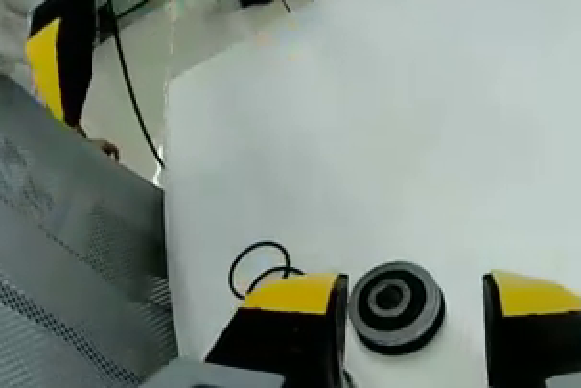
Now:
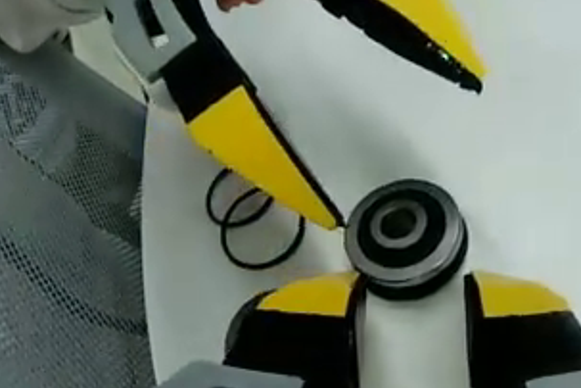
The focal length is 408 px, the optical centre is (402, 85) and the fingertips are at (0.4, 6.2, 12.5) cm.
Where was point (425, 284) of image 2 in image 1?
[413, 341]
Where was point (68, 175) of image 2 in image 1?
[96, 253]
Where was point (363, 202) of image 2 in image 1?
[360, 282]
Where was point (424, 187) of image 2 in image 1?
[409, 267]
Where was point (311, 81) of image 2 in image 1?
[314, 165]
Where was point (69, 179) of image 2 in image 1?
[98, 257]
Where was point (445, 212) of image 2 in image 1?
[426, 288]
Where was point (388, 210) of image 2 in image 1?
[381, 287]
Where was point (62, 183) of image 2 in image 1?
[91, 261]
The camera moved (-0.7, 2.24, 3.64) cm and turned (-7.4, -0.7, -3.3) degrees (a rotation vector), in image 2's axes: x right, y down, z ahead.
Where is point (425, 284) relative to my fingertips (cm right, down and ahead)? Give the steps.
Same point in image 1: (413, 341)
Lens distortion: too large to triangulate
Estimated depth ≈ 12.1 cm
Right of the camera ≈ 0.7 cm
Down from the camera ≈ 6.4 cm
From the fingertips = (right, down, depth) - fingertips = (0.7, 6.4, 12.1) - (0.4, 6.2, 12.5) = (0.3, 0.2, -0.4) cm
Would closing now pinch that exact spot? yes
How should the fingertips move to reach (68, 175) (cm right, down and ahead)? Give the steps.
Same point in image 1: (96, 253)
Lens distortion: significant, but it mostly cancels in the depth
With the camera's turn undone = (96, 253) rotated by (7.4, 0.7, 3.3) degrees = (108, 176)
Parallax in x = 108 - 68 = 40 px
Pixels from centre = 108 - 402 = -294 px
Depth = (focal length × move right - pixels from centre × move ahead) / parallax = (408 × (-0.7) - (-294) × 3.64) / 40 = (-285.6 - (-1070.16)) / 40 = 784.56 / 40 = 19.6 cm
Right of the camera ≈ -22.0 cm
Down from the camera ≈ 6.0 cm
From the fingertips = (right, down, depth) - fingertips = (-22.0, 6.0, 19.6) - (0.4, 6.2, 12.5) = (-22.4, -0.2, 7.1) cm
Would closing now pinch that exact spot? no
